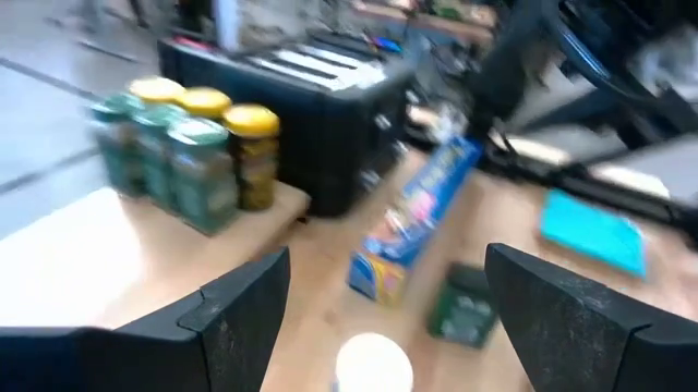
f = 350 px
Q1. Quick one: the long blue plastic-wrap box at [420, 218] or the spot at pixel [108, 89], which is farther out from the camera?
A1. The spot at pixel [108, 89]

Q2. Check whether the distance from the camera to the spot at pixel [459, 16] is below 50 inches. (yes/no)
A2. No

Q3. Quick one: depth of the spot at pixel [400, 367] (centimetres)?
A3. 21.4 centimetres

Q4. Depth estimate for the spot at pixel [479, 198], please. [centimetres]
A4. 57.1 centimetres

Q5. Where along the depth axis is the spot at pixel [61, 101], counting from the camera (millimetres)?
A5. 2387 millimetres

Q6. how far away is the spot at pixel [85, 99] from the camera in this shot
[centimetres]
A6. 245.8 centimetres

